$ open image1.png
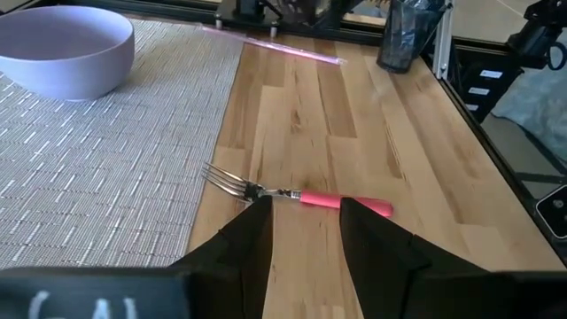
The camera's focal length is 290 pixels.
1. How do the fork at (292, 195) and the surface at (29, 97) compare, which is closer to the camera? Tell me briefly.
The fork at (292, 195) is closest.
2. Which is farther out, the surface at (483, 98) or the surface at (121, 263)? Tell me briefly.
The surface at (483, 98), I'd say.
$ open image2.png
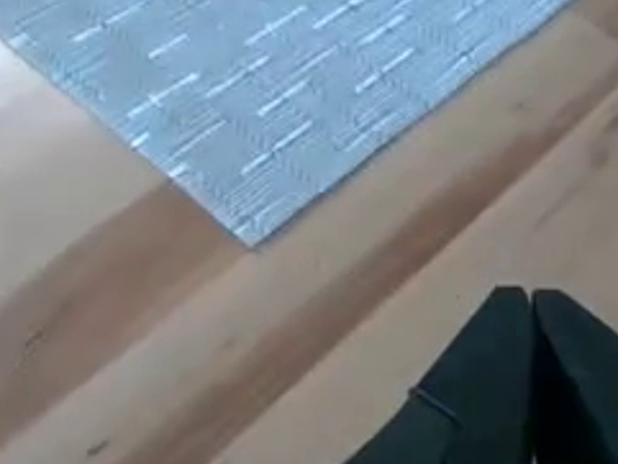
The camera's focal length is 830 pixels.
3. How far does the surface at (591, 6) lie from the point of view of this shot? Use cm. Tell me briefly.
Around 33.3 cm.
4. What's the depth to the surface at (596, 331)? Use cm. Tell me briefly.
Looks like 8.7 cm.
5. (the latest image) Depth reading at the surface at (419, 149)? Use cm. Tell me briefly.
I'd estimate 29.4 cm.
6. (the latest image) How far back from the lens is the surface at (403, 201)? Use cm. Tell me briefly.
I'd say 28.1 cm.
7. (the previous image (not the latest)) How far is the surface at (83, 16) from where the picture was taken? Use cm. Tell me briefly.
Roughly 37.5 cm from the viewpoint.
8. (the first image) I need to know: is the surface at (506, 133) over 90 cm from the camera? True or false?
true
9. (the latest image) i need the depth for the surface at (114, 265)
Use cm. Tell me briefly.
That's 27.6 cm.
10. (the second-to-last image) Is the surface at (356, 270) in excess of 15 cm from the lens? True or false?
false
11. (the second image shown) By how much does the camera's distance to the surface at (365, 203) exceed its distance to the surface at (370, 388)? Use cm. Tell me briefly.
Approximately 4.0 cm.
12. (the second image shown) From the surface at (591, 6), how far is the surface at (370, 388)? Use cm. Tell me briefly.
Roughly 19.5 cm.
